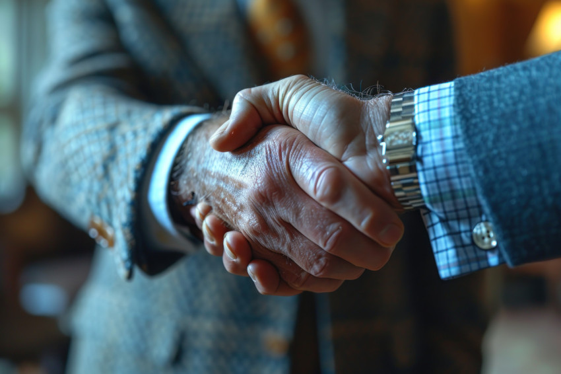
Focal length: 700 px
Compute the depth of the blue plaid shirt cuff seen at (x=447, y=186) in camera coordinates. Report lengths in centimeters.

~36.4 cm

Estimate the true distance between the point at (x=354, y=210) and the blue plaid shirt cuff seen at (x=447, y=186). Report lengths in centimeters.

~4.9 cm

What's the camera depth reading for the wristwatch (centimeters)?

~37.1 cm

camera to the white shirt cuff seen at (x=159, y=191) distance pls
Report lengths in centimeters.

~48.6 cm

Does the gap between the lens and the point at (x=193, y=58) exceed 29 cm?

yep

